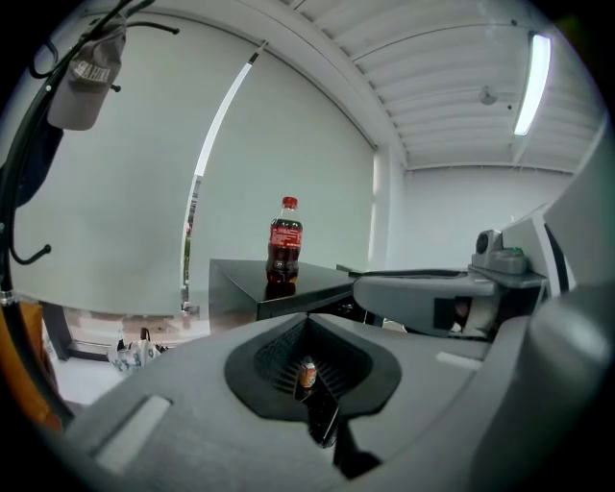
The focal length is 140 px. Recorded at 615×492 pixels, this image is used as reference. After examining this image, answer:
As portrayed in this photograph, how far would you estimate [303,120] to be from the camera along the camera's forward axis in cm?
87.2

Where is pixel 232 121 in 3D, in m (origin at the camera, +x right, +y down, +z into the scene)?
(-0.388, -0.636, 0.570)

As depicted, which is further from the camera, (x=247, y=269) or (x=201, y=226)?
(x=201, y=226)

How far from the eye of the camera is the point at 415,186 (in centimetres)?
218.0

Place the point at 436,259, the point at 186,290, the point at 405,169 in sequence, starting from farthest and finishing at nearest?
the point at 405,169 → the point at 436,259 → the point at 186,290

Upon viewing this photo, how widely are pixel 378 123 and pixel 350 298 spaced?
2.04m

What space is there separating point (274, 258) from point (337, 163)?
1222 millimetres

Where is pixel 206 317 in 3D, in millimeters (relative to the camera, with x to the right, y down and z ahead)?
(-494, 362, 583)

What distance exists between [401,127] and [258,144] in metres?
2.19

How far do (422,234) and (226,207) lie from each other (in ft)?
9.12

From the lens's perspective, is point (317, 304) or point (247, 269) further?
point (247, 269)

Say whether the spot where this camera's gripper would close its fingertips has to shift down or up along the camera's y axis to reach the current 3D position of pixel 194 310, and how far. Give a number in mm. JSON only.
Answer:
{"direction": "down", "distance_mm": 262}

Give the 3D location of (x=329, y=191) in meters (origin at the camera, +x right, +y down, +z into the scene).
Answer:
(0.177, -0.418, 1.113)

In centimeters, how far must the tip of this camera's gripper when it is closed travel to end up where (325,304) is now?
16.8

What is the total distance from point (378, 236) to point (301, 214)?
1.20 meters

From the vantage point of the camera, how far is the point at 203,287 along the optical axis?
57.4 centimetres

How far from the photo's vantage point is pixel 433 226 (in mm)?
1983

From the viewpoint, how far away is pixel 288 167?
0.84m

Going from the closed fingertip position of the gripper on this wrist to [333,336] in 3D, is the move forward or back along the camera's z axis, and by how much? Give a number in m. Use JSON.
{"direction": "back", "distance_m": 0.033}

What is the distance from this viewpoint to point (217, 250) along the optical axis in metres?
0.62

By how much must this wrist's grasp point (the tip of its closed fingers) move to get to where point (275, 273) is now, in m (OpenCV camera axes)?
(-0.064, -0.001, 0.139)

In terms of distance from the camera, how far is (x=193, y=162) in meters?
0.49

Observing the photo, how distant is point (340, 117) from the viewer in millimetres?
1180

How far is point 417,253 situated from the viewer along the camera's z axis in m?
2.13

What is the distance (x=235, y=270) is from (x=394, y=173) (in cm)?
228.5

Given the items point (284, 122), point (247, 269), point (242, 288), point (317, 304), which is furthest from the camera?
point (284, 122)

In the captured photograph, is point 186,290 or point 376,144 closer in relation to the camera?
point 186,290
